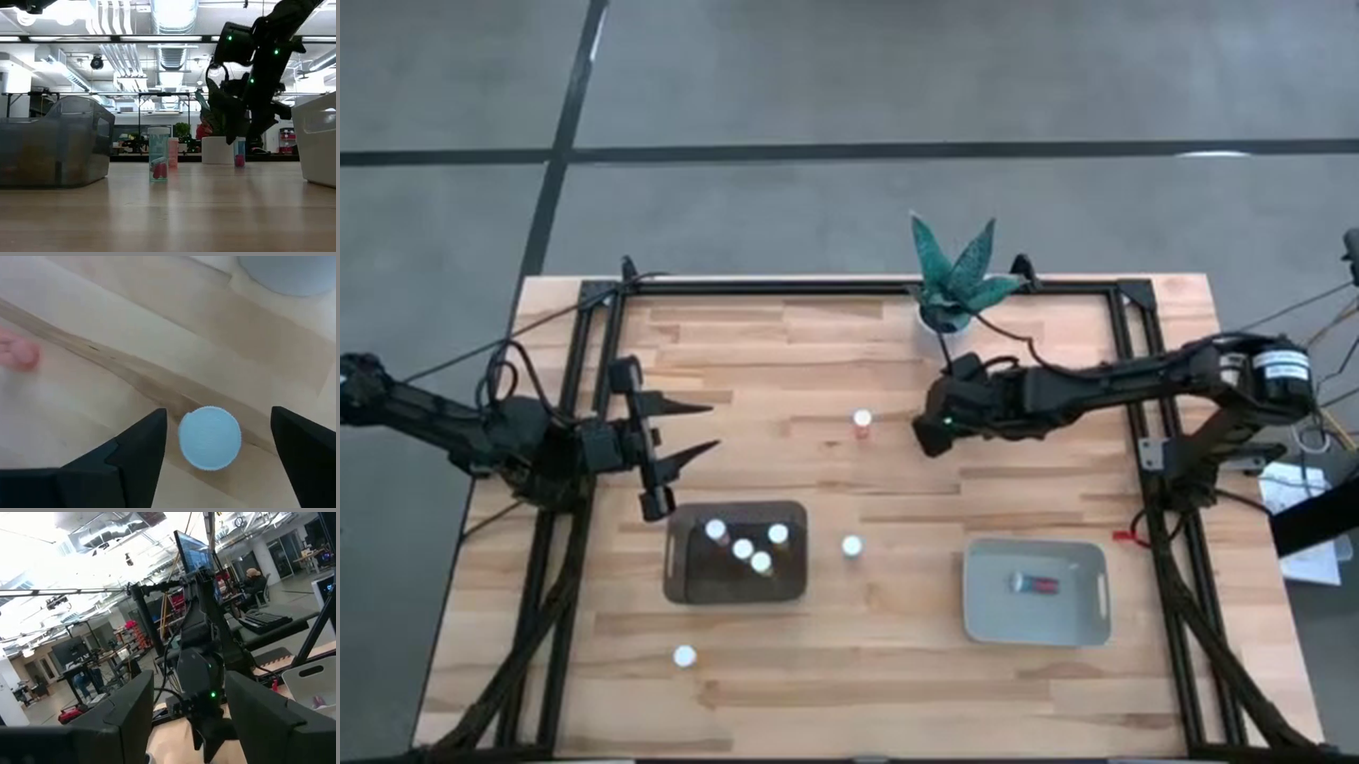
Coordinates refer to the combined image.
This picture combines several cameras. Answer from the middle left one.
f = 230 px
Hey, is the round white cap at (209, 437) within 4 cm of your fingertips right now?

yep

